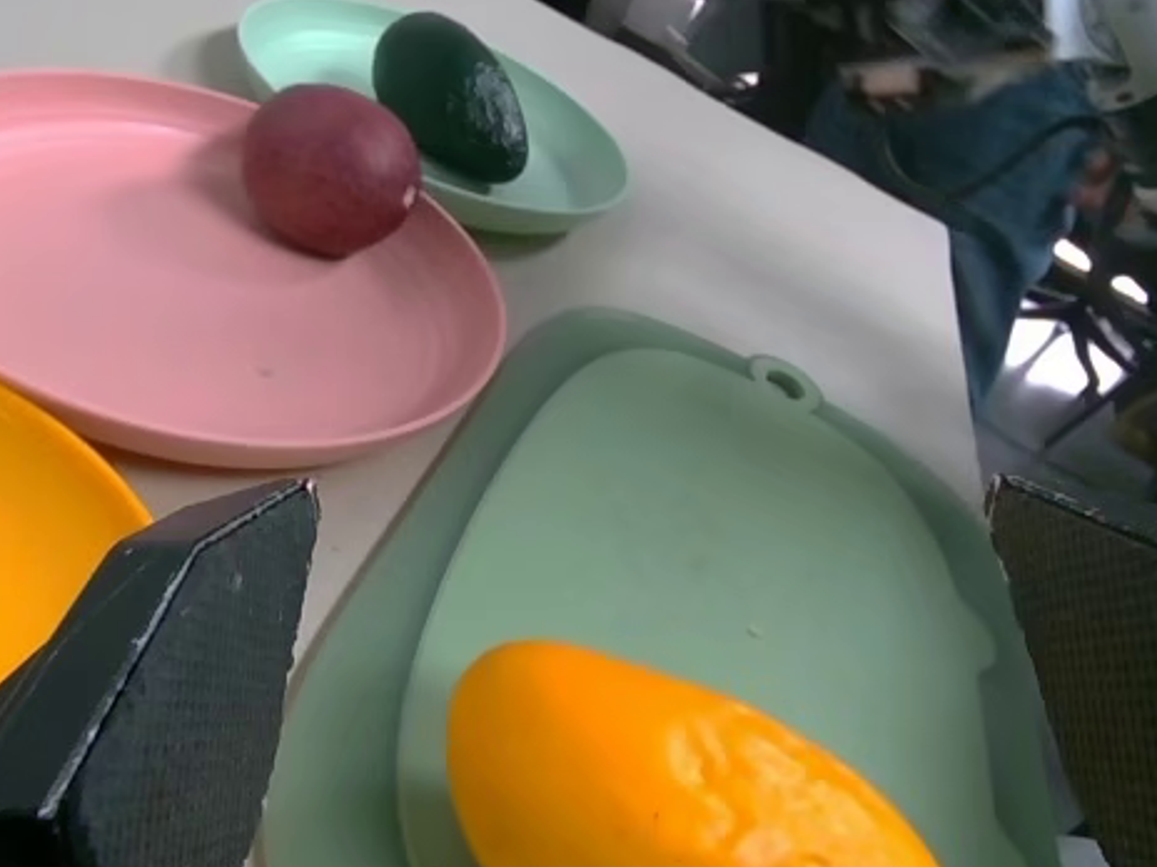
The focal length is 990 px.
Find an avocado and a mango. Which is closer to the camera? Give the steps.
Avocado: pixel (447, 85), depth ≈ 42.3 cm
Mango: pixel (684, 845), depth ≈ 16.4 cm
Comparison: 16.4 < 42.3
Answer: mango
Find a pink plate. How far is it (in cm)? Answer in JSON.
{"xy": [53, 220], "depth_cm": 29.8}
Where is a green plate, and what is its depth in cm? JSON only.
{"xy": [297, 36], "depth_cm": 46.8}
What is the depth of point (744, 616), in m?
0.29
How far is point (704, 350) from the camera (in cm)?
41.3
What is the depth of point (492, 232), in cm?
42.0
